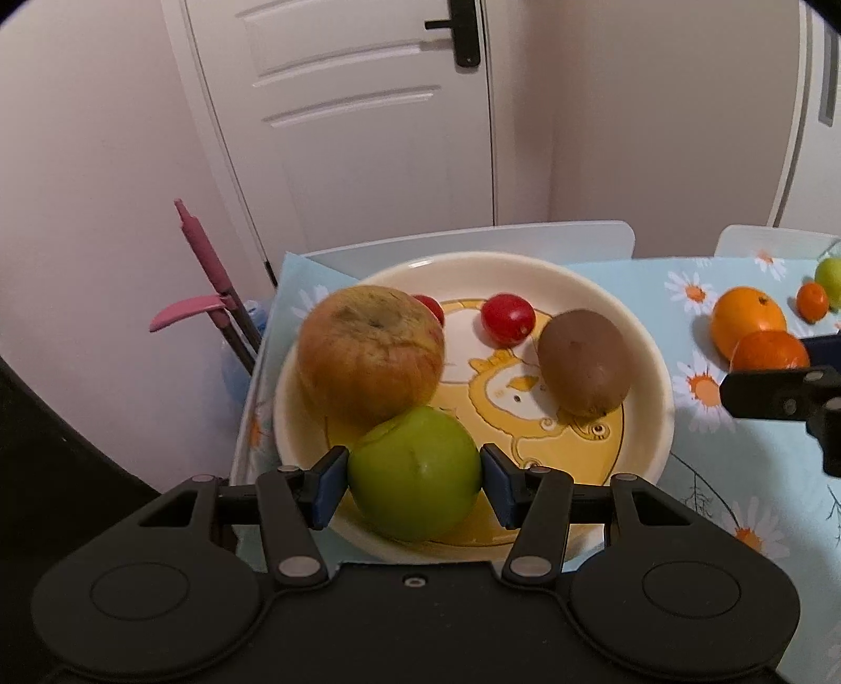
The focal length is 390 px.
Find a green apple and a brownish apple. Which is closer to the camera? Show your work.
Green apple: at (416, 471), depth ≈ 12.4 cm
Brownish apple: at (369, 345), depth ≈ 16.2 cm
Depths: 12.4 < 16.2
Answer: green apple
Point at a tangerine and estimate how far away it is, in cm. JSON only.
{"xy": [742, 310], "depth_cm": 18.4}
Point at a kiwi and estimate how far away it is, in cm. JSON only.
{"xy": [582, 352], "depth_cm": 18.0}
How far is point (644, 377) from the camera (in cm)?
18.1
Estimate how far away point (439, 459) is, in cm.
12.7
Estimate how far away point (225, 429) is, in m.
0.966
